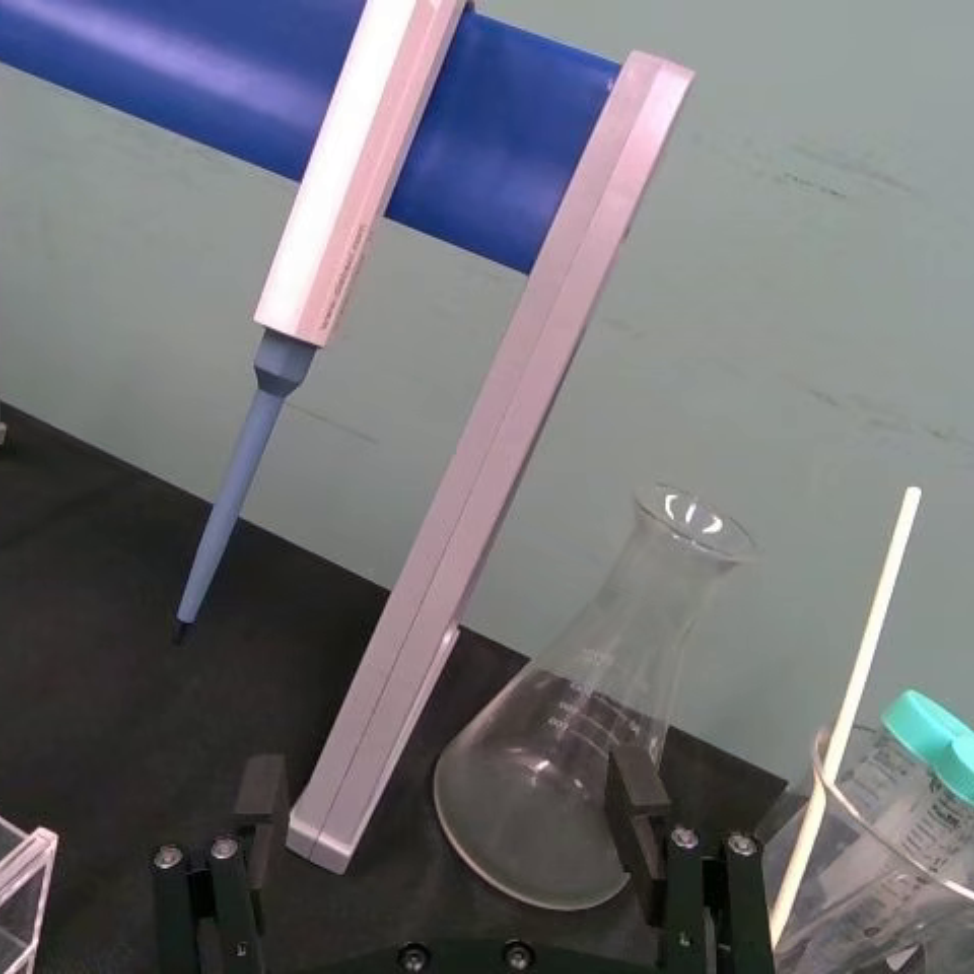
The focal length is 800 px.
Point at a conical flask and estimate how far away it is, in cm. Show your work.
Location: (597, 713)
Edge pixels: (505, 896), (653, 494)
Size in the image = √((653 − 505)² + (896 − 494)²) = 428 px
Real size ≈ 15.3 cm
Depth = focal length × real size / size in the image = 800 × 15.3 / 428 = 28.6 cm
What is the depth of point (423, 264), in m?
0.65
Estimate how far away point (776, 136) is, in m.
0.53
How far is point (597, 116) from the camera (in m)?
0.23
